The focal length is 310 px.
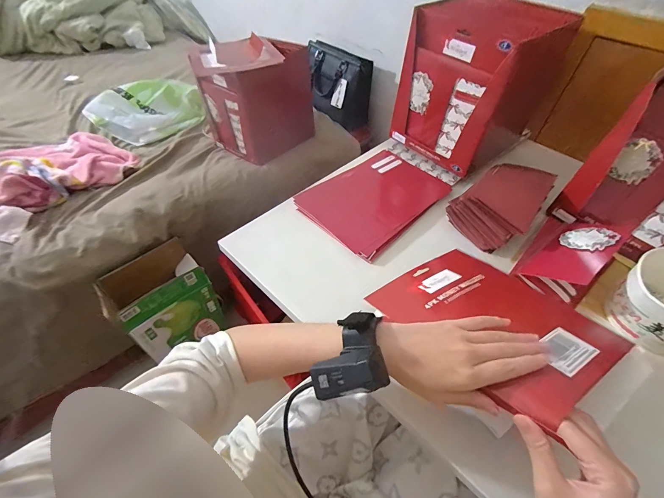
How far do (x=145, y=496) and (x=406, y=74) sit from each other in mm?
702

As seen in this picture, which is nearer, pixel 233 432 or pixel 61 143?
pixel 233 432

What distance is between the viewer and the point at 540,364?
28.4 centimetres

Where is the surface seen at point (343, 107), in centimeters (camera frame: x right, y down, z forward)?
(3.7, -46.9, 103.6)

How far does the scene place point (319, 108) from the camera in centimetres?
106.2

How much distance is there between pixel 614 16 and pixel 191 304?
1022 millimetres

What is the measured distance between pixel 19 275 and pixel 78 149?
1.408 ft

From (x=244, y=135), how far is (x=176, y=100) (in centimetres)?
37.0

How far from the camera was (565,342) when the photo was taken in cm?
32.1

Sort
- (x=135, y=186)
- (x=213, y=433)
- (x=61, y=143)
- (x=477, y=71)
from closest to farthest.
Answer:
(x=213, y=433) → (x=477, y=71) → (x=135, y=186) → (x=61, y=143)

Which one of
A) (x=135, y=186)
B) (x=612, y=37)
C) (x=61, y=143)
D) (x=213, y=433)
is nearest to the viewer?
(x=213, y=433)

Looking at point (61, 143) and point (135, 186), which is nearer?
point (135, 186)

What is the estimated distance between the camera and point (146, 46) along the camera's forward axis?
1399 millimetres

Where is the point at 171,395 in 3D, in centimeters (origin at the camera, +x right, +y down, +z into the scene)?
(-15.1, 13.8, 29.5)

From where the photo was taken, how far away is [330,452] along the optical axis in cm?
42.7

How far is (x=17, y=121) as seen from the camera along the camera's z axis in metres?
0.99

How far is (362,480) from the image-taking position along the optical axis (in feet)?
1.36

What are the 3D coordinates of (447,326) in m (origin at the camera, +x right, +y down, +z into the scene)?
(0.115, 0.077, 0.310)

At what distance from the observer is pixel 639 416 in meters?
0.37

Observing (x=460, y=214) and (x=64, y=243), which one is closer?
(x=460, y=214)

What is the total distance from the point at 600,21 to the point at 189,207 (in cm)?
92.7

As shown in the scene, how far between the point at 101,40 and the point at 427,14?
60.17 inches

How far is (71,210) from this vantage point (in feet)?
2.36
